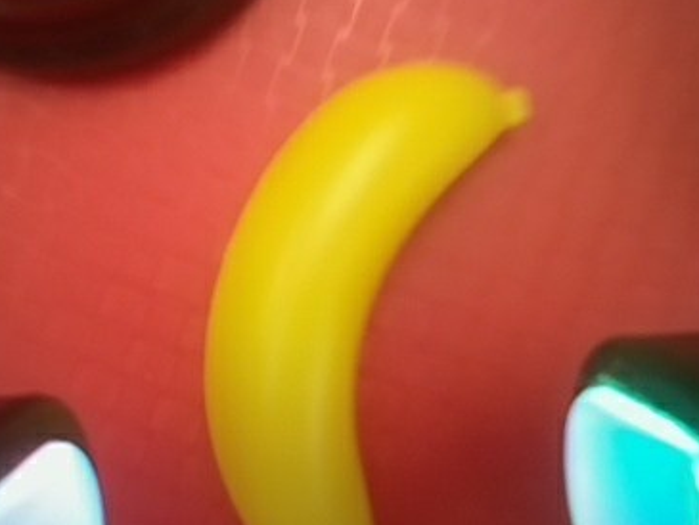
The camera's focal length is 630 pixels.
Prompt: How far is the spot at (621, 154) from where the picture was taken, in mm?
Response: 113 millimeters

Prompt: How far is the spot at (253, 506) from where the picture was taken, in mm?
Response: 98 millimeters

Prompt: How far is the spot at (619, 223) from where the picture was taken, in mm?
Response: 113 millimeters

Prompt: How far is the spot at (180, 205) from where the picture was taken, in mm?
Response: 113 millimeters

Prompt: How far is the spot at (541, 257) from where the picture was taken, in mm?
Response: 114 millimeters

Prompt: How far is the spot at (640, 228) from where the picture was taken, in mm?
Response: 113 millimeters

